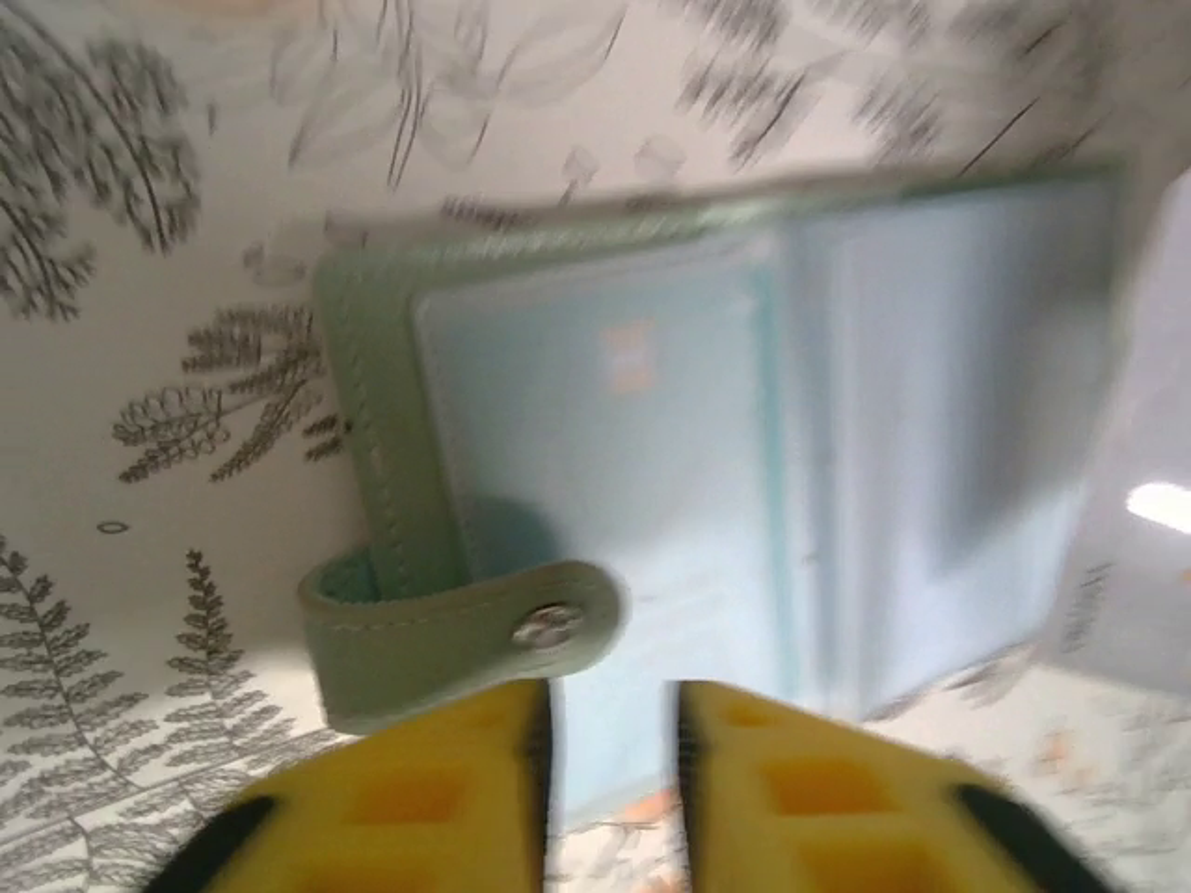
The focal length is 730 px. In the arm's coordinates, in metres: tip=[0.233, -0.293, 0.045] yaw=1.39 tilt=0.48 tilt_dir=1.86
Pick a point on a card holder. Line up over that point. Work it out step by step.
Card holder: at (721, 410)
Going straight down, the gripper lands at: (581, 671)
Error right in the image ≈ 0.031 m
Error up in the image ≈ 0.032 m
Image right, in the arm's axes = (cos(yaw), sin(yaw)) = (cos(1.39), sin(1.39)) = (0.180, 0.984)
Image up, in the arm's axes = (-sin(yaw), cos(yaw)) = (-0.984, 0.180)
Move = error right · image right + error up · image up = 0.031 · (0.180, 0.984) + 0.032 · (-0.984, 0.180) = (-0.026, 0.036) m
Goal = tip + move = (0.233, -0.293) + (-0.026, 0.036) = (0.207, -0.257) m
Distance to move = √((-0.026)² + 0.036²) = 0.044 m
Lined up to begin with (within 0.02 m)? 0.044 ≥ 0.02, so no
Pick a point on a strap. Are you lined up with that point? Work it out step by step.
Strap: at (395, 659)
Going straight down, the gripper lands at: (581, 671)
Error right in the image ≈ -0.026 m
Error up in the image ≈ 0.007 m
Image right, in the arm's axes = (cos(yaw), sin(yaw)) = (cos(1.39), sin(1.39)) = (0.180, 0.984)
Image up, in the arm's axes = (-sin(yaw), cos(yaw)) = (-0.984, 0.180)
Move = error right · image right + error up · image up = -0.026 · (0.180, 0.984) + 0.007 · (-0.984, 0.180) = (-0.012, -0.024) m
Goal = tip + move = (0.233, -0.293) + (-0.012, -0.024) = (0.221, -0.317) m
Distance to move = √((-0.012)² + (-0.024)²) = 0.027 m
Lined up (within 0.02 m)? 0.027 ≥ 0.02, so no
